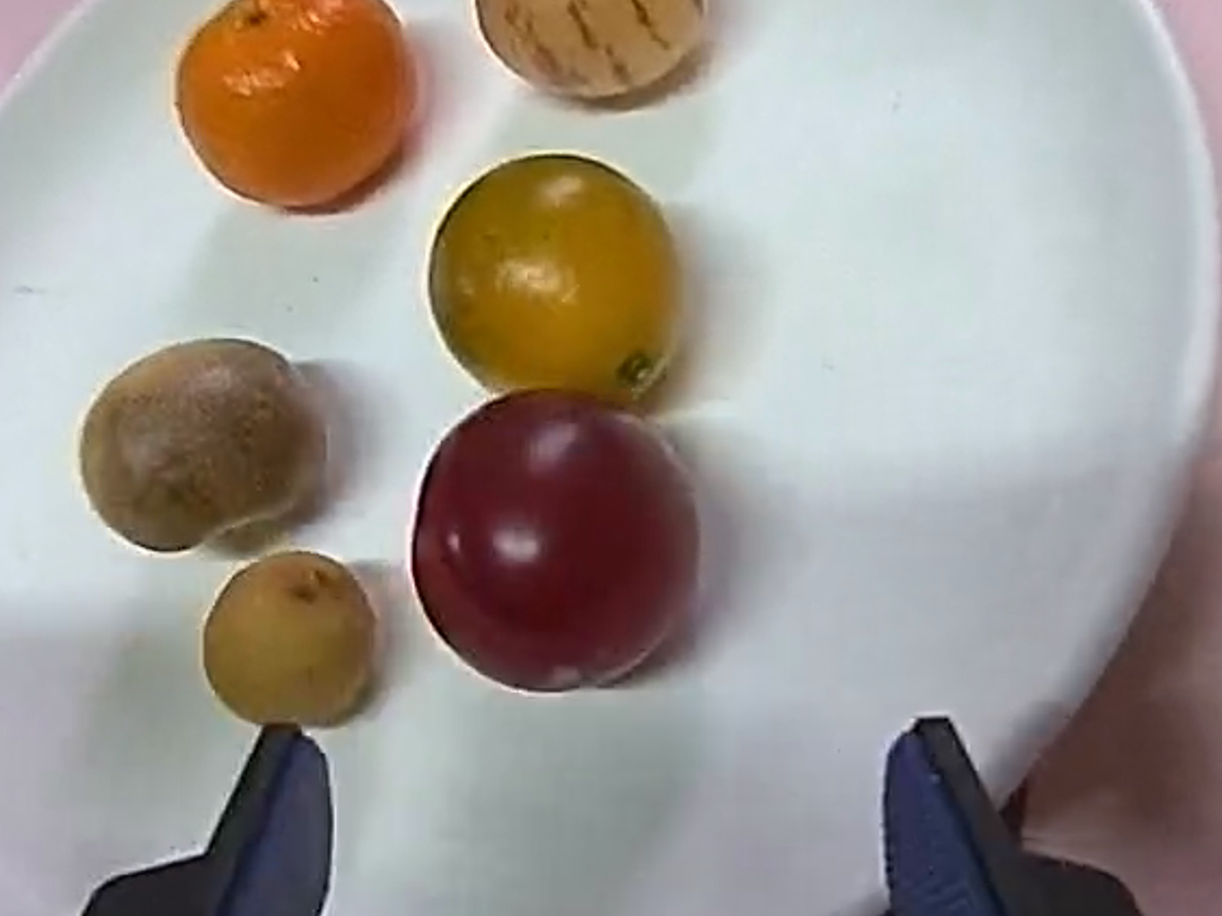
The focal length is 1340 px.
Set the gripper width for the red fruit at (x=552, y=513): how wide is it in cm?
Measured across, the red fruit at (x=552, y=513) comes to 3.7 cm.
